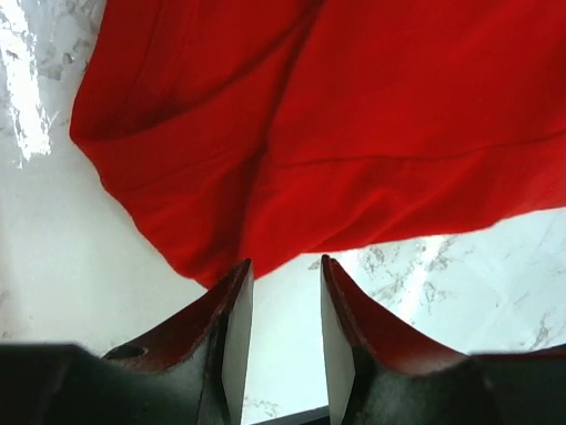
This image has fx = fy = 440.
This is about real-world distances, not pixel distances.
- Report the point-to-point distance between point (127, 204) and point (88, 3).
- 67 millimeters.
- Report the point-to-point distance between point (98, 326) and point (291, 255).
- 97 millimeters.
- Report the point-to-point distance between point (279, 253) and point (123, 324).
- 84 millimeters.
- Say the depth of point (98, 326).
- 203 millimeters.
